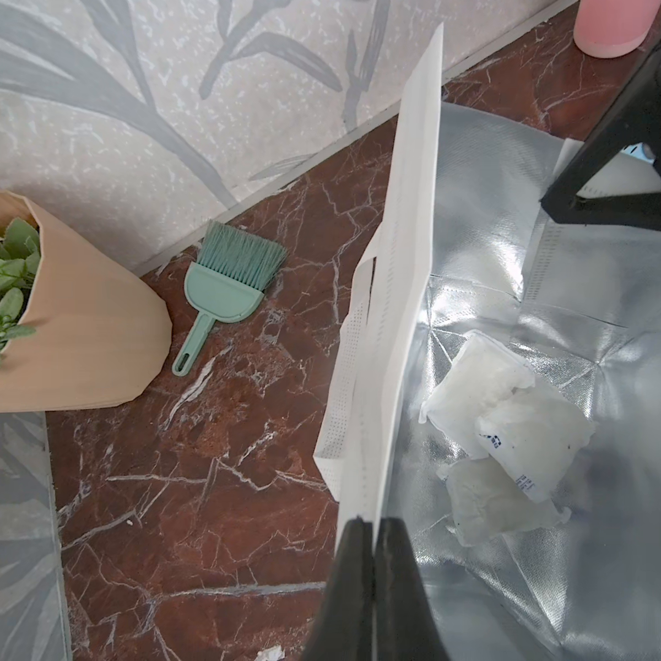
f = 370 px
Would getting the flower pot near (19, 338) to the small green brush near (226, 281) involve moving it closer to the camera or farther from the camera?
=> farther
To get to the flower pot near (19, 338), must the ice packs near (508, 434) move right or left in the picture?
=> left
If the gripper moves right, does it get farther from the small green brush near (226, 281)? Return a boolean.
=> true
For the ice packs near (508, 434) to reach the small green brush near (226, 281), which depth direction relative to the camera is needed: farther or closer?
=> farther
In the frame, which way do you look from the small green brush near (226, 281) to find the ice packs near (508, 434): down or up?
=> down
